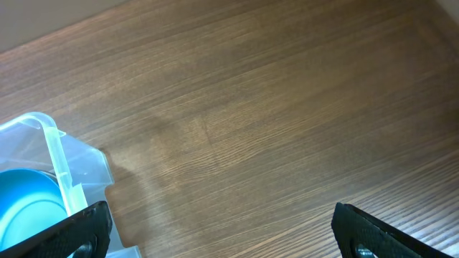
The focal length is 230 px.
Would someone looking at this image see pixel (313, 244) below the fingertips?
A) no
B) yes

B) yes

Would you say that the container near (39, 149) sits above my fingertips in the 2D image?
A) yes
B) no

A) yes

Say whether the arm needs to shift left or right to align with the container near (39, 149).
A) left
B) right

A) left

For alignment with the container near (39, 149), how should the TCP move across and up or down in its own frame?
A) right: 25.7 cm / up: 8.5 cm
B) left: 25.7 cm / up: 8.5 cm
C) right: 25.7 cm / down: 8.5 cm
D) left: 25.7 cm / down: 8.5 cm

D) left: 25.7 cm / down: 8.5 cm

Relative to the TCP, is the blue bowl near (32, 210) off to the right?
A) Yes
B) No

B) No

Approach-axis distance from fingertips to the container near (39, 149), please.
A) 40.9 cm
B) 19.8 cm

B) 19.8 cm

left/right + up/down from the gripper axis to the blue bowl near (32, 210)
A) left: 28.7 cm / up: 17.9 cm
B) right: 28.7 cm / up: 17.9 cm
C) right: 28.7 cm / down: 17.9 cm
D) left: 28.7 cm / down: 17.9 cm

D) left: 28.7 cm / down: 17.9 cm

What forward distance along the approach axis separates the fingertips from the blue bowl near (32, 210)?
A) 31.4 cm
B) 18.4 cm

B) 18.4 cm

